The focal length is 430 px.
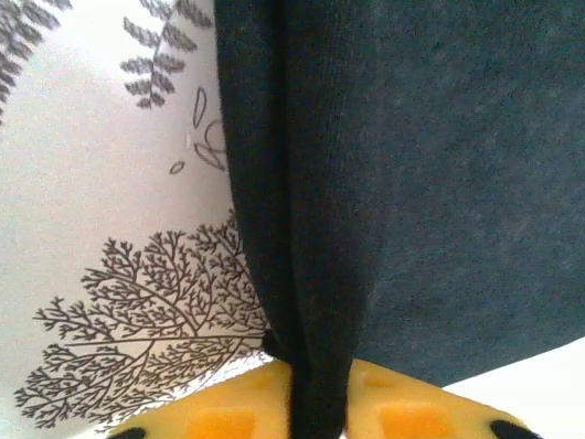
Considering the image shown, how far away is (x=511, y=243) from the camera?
12.5 cm

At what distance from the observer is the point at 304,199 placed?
0.08 meters

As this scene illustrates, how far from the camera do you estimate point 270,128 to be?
0.08 metres

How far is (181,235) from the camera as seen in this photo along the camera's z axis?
0.09 meters

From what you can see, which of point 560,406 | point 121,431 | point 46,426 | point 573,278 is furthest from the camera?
point 560,406

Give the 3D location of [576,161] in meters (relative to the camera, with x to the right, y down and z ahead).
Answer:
(0.086, -0.018, 0.126)

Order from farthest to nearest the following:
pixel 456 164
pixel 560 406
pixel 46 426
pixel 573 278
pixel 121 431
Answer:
pixel 560 406 > pixel 573 278 > pixel 456 164 > pixel 46 426 > pixel 121 431

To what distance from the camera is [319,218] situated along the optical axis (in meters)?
0.08

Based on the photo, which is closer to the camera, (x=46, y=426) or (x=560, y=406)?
(x=46, y=426)

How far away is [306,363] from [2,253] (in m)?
0.06

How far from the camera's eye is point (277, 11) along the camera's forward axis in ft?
0.24

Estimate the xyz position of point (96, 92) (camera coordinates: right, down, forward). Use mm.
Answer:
(-32, -21, 71)

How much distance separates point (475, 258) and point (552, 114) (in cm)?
4.5

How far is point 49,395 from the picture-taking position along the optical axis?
8.4 centimetres

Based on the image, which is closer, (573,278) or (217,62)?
(217,62)

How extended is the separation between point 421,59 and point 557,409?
183 mm

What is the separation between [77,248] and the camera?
77mm

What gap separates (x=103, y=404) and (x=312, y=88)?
0.249 ft

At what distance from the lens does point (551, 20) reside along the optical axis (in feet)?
0.34

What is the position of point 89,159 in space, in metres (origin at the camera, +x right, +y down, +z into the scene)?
(-0.034, -0.010, 0.074)

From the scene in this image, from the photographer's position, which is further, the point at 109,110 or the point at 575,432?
the point at 575,432

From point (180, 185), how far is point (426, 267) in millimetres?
68
